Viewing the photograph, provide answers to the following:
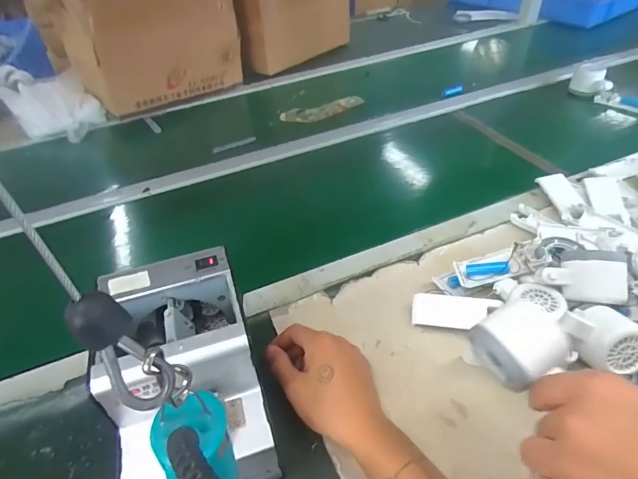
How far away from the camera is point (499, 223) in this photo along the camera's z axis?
0.62 meters

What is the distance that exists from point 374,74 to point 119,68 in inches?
25.36

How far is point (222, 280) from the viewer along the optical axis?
0.38 metres

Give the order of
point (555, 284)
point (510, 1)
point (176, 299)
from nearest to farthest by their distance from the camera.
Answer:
point (176, 299) < point (555, 284) < point (510, 1)

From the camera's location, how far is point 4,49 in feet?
4.96

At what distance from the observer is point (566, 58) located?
4.576ft

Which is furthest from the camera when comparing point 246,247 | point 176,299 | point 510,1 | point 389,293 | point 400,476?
point 510,1

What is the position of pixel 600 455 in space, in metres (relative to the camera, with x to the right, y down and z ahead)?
(0.153, 0.117, 0.232)

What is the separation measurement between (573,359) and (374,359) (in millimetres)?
199

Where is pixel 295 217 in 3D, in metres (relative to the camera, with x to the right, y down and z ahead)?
(-0.061, -0.058, 1.051)

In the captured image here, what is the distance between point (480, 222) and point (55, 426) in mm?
598

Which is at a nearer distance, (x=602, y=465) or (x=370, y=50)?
(x=602, y=465)

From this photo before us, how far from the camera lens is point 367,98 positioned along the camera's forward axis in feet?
3.74

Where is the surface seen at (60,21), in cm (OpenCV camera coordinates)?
(-64.0, -54.0, 98.6)

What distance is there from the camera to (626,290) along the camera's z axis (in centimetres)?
43.8

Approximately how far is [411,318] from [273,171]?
569mm

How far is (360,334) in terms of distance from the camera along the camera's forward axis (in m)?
0.49

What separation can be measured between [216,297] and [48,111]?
0.89 meters

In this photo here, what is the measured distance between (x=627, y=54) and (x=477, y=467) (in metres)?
1.23

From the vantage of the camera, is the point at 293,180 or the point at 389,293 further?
the point at 293,180

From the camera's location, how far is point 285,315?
1.710 feet

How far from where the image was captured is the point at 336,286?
548 millimetres

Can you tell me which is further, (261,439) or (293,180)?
(293,180)
